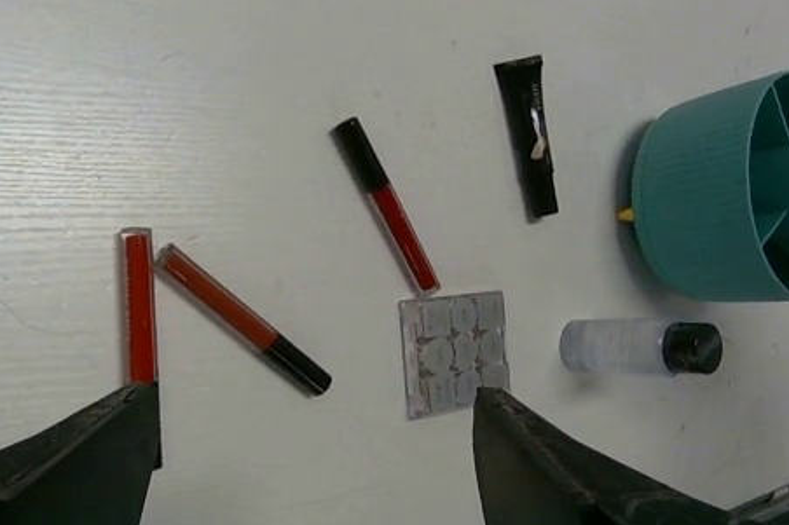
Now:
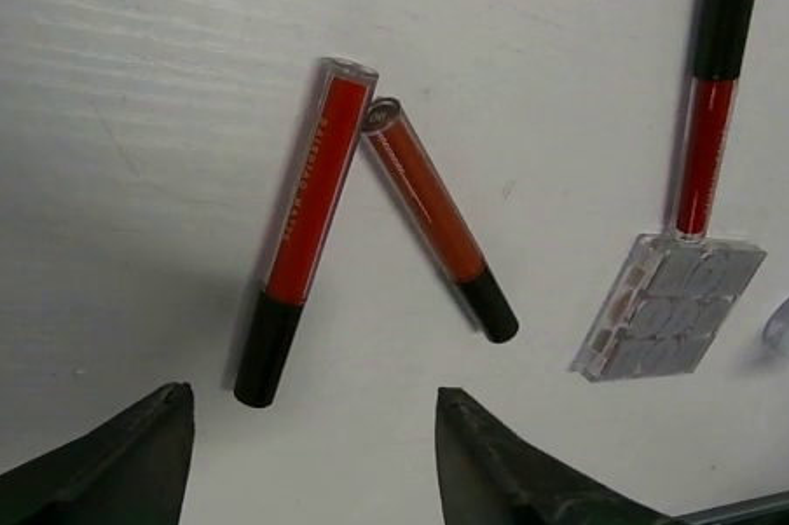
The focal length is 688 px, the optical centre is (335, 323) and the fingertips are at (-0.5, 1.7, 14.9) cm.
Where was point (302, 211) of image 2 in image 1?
[134, 323]
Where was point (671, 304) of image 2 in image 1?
[449, 341]
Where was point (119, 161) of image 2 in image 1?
[10, 316]
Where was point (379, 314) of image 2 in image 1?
[224, 394]
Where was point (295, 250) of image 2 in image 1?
[139, 349]
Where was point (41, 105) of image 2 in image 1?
out of view
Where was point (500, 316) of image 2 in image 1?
[308, 369]
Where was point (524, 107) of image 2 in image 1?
[262, 234]
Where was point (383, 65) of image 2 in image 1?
[156, 226]
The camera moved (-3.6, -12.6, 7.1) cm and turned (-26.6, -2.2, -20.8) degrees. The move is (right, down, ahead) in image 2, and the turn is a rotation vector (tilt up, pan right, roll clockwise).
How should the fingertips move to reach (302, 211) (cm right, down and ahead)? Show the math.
Match in image 1: (134, 323)
Lens distortion: small
Without the rotation = (134, 323) rotated by (26.6, 2.2, 20.8) degrees = (214, -93)
Disparity in y = -93 - 211 = -304 px
Pixels from centre = -93 - 323 = -416 px
Depth = (focal length × move down - pixels from centre × move ahead) / disparity = (688 × (-12.6) - (-416) × 7.1) / (-304) = (-8668.8 - (-2953.6)) / (-304) = -5715.2 / (-304) = 18.8 cm
Right of the camera = (x - centre x) × depth / focal length = (302 - 335) × 18.8 / 688 = -0.9 cm
Down from the camera = (y - centre y) × depth / focal length = (211 - 323) × 18.8 / 688 = -3.1 cm
Offset = (right, down, depth) - fingertips = (-0.9, -3.1, 18.8) - (-0.5, 1.7, 14.9) = (-0.4, -4.8, 3.9) cm
If I closed now, would that point be between the fingertips? no
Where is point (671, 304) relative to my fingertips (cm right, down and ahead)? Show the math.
Match in image 1: (449, 341)
Lens distortion: small
Without the rotation = (449, 341) rotated by (26.6, 2.2, 20.8) degrees = (534, 59)
Disparity in y = 59 - 304 = -245 px
Pixels from centre = 59 - 323 = -264 px
Depth = (focal length × move down - pixels from centre × move ahead) / disparity = (688 × (-12.6) - (-264) × 7.1) / (-245) = (-8668.8 - (-1874.4)) / (-245) = -6794.4 / (-245) = 27.7 cm
Right of the camera = (x - centre x) × depth / focal length = (671 - 335) × 27.7 / 688 = 13.5 cm
Down from the camera = (y - centre y) × depth / focal length = (304 - 323) × 27.7 / 688 = -0.8 cm
Offset = (right, down, depth) - fingertips = (13.5, -0.8, 27.7) - (-0.5, 1.7, 14.9) = (14.0, -2.5, 12.8) cm
If I closed now, would that point be between the fingertips? no
